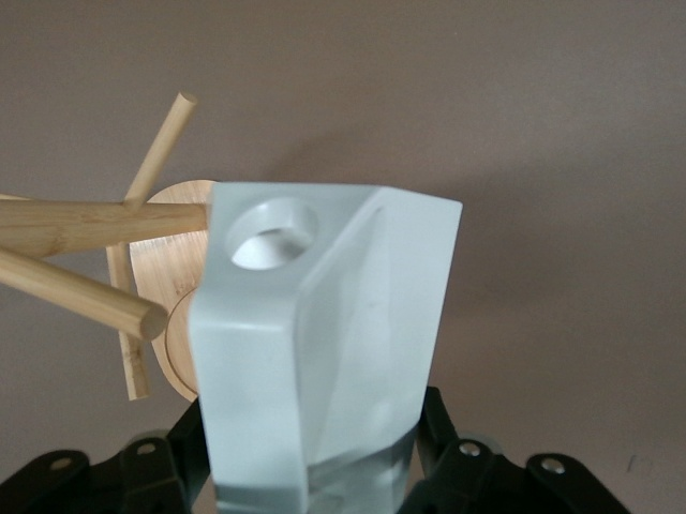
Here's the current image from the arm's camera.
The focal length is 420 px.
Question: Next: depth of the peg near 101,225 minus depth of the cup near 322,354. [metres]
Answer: 0.098 metres

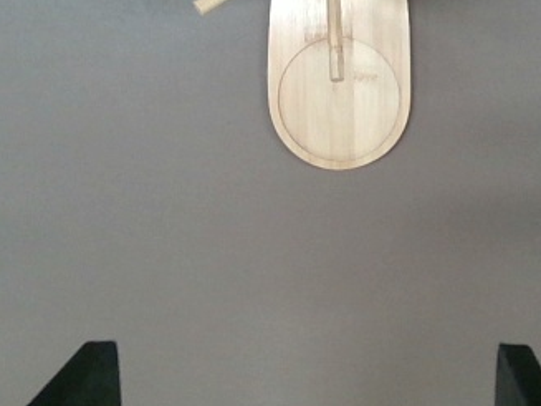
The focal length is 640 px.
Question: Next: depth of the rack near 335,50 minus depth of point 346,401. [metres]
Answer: -0.144 metres

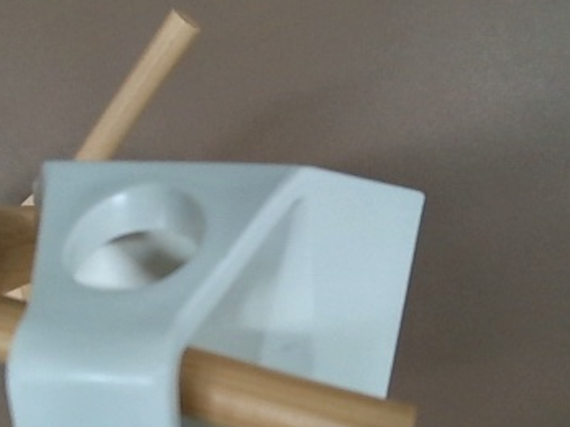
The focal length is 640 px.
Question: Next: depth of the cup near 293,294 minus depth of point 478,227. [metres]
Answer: -0.257 metres

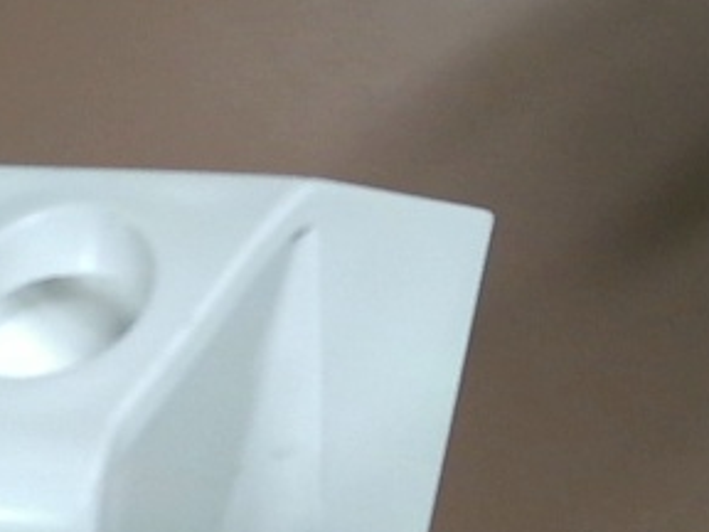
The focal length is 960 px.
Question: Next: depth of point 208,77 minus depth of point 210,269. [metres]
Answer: 0.441 metres

